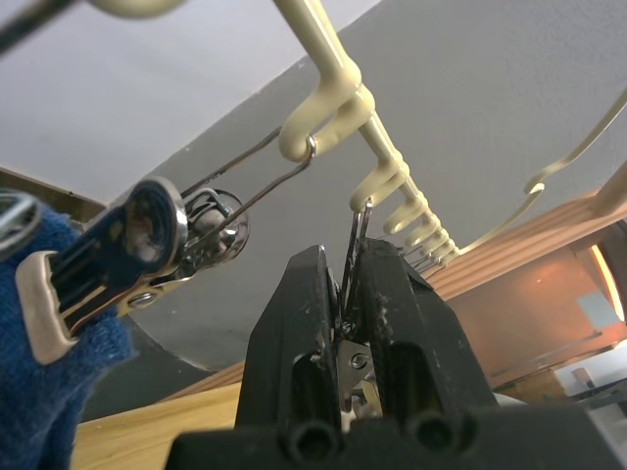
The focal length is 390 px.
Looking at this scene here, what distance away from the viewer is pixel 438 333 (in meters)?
0.07

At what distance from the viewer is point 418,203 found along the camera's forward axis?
6.42 inches

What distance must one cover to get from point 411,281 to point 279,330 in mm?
29

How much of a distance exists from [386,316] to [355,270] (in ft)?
0.07

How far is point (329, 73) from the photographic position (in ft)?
0.25

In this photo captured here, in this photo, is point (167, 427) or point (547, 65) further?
point (547, 65)

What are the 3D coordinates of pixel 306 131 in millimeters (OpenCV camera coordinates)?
(-2, -23, 85)

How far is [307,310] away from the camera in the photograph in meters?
0.07

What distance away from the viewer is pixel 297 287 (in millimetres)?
80

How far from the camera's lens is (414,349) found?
6.3 cm

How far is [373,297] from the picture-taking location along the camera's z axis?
73 mm

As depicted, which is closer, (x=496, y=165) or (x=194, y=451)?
(x=194, y=451)

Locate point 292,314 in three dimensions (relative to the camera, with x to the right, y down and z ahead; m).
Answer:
(-0.004, 0.015, 0.072)

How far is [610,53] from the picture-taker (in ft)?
1.97

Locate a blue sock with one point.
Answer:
(44, 401)

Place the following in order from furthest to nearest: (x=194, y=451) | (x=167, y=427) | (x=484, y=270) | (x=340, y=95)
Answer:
(x=484, y=270) → (x=167, y=427) → (x=340, y=95) → (x=194, y=451)

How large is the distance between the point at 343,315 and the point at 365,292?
1.7cm

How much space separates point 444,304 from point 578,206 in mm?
483
